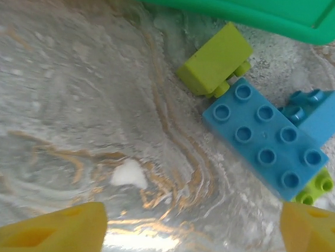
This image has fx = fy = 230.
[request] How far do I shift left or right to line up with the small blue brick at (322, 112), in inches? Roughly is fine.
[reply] Right: 3 in.
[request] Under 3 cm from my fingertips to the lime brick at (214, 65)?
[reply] No.
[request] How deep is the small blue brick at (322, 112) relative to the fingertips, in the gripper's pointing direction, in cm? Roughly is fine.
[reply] Roughly 5 cm.
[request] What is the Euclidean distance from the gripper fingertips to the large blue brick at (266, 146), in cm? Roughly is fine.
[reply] Roughly 5 cm.
